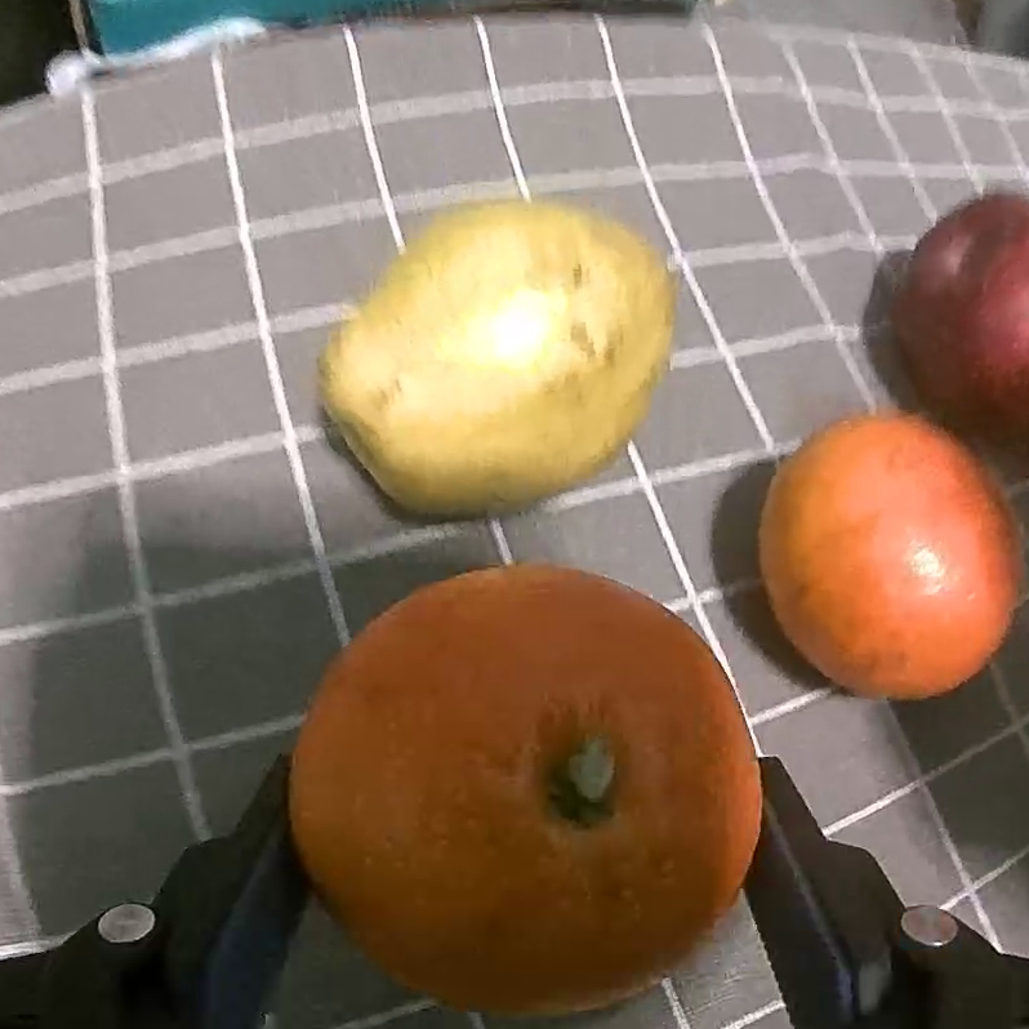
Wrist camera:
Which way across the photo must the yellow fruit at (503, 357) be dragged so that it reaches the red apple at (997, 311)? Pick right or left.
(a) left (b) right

(b)

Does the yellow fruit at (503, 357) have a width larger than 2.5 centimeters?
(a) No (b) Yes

(b)

